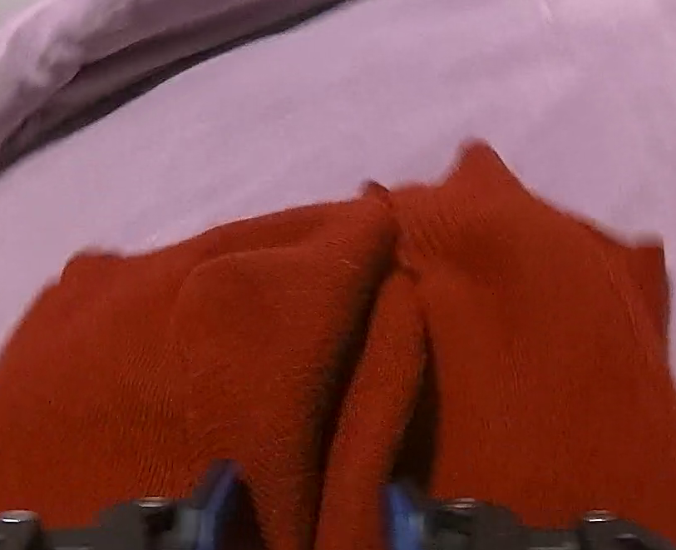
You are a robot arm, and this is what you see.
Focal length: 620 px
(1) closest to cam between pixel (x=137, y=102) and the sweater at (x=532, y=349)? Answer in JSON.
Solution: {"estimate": "sweater at (x=532, y=349)"}
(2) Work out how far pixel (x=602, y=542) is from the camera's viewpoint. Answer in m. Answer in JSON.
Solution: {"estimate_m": 0.077}
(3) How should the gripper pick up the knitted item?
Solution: Pinch a raised fold gently and lift slowly so the knit doesn't snag or stretch.
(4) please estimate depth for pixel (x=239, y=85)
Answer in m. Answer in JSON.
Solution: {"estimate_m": 0.519}
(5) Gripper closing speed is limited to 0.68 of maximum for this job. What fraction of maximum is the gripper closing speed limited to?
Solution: It is limited to 0.68 of maximum.
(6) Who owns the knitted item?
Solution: Can't tell from the photo.
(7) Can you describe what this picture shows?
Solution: A rumpled rust-red knit fabric item lies on a pale purple cloth, with parts of a gripper visible along the bottom edge.
